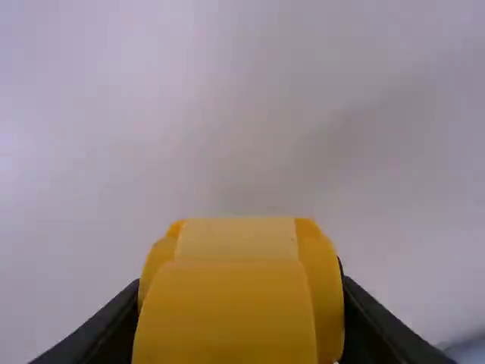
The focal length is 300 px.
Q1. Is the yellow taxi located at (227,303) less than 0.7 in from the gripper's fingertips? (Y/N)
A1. N

